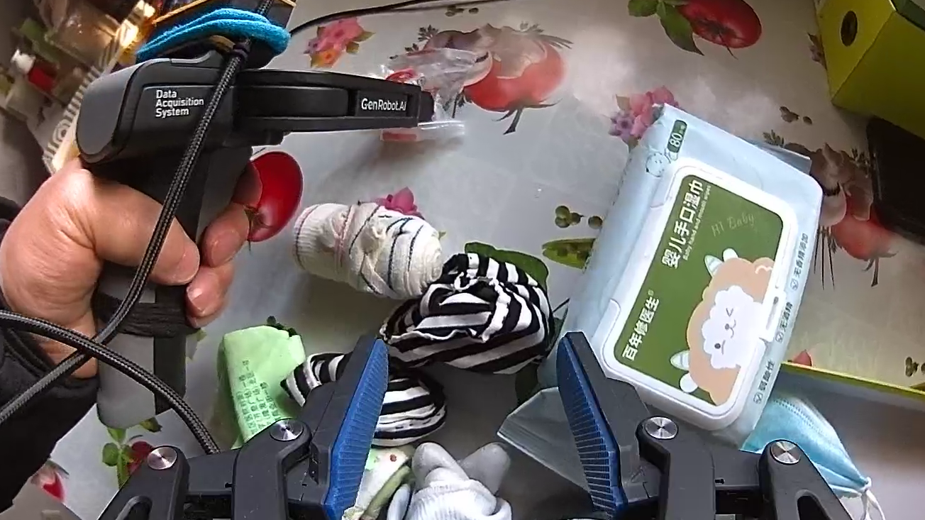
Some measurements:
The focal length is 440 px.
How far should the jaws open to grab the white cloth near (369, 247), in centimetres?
It measures about 4.4 cm.
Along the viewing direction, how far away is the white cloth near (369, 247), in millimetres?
Estimated at 205 mm.
